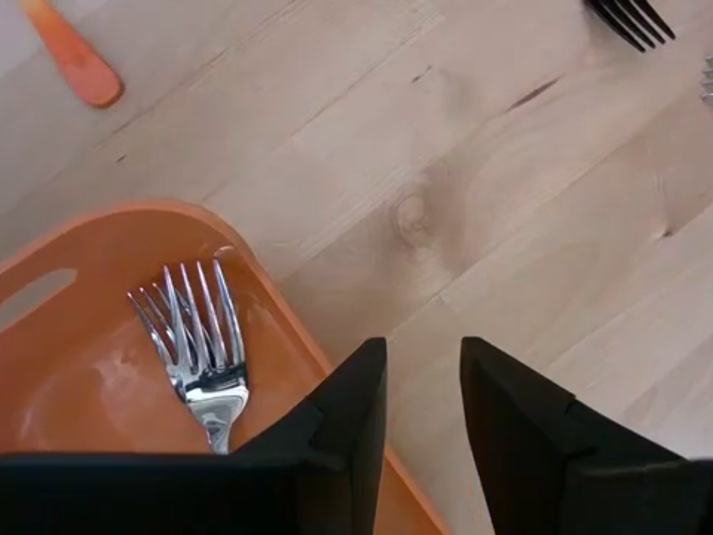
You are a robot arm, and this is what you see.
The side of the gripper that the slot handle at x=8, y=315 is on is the left.
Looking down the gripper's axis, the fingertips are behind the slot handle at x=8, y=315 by 1.4 inches.
